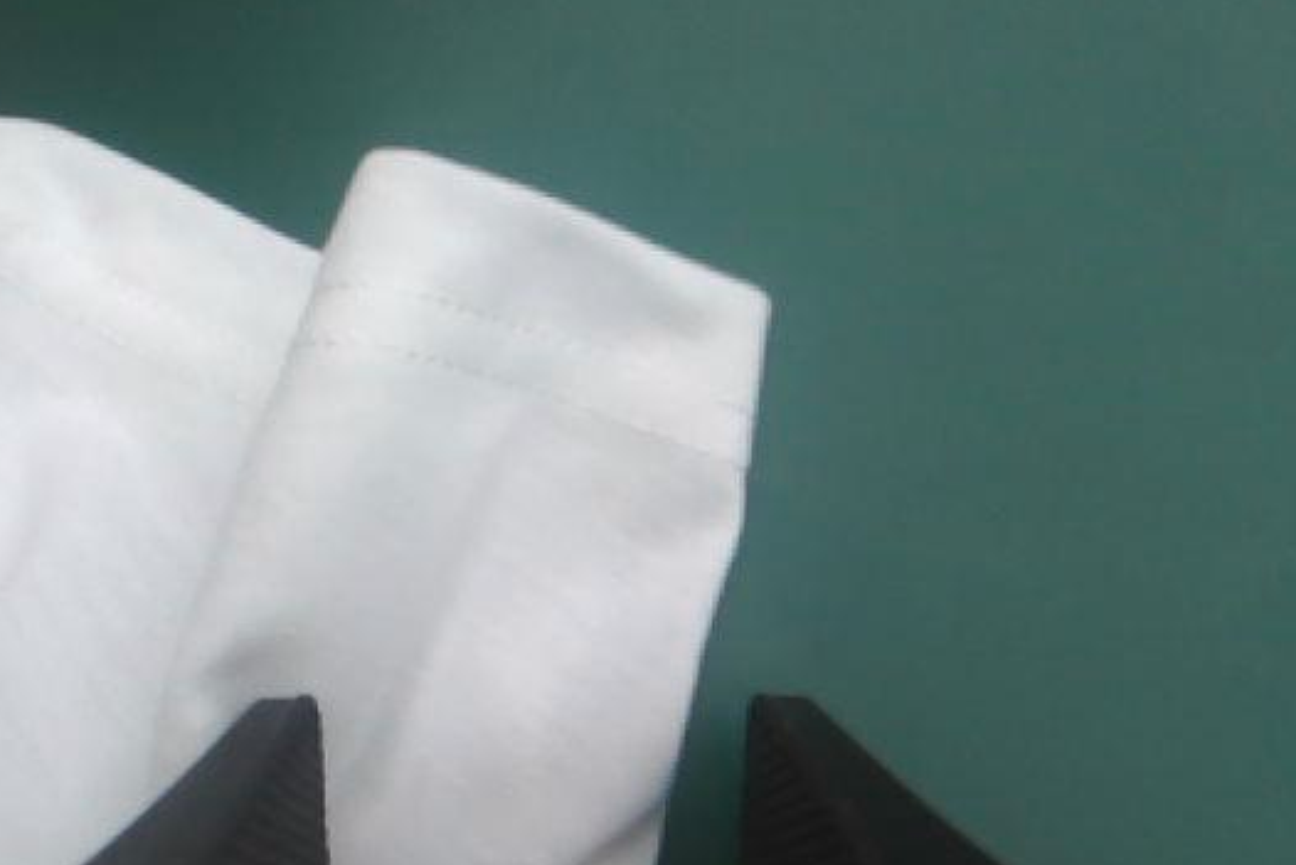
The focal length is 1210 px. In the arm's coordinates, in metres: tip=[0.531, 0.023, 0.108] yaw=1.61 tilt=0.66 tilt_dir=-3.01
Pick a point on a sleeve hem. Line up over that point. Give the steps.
Sleeve hem: pixel (538, 338)
Spot straight below the gripper: (527, 788)
Error right in the picture ≈ 0.000 m
Error up in the picture ≈ 0.053 m
Picture right, in the arm's axes = (cos(yaw), sin(yaw)) = (cos(1.61), sin(1.61)) = (-0.039, 0.999)
Picture up, in the arm's axes = (-sin(yaw), cos(yaw)) = (-0.999, -0.039)
Move = error right × picture right + error up × picture up = 0.000 × (-0.039, 0.999) + 0.053 × (-0.999, -0.039) = (-0.053, -0.002) m
Target = tip + move = (0.531, 0.023) + (-0.053, -0.002) = (0.478, 0.021) m
Length of the move = √((-0.053)² + (-0.002)²) = 0.053 m
Lined up before the move (within 0.02 m)? 0.053 ≥ 0.02, so no
